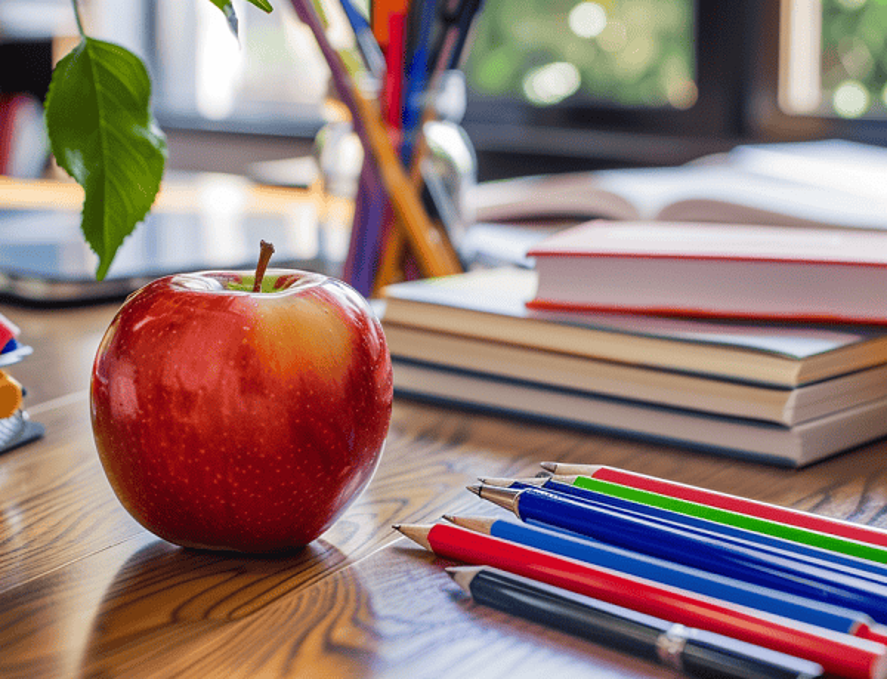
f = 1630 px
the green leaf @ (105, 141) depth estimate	17.7 in
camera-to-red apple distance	16.4 in
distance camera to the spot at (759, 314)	21.9 in
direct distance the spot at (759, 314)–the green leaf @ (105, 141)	9.2 in
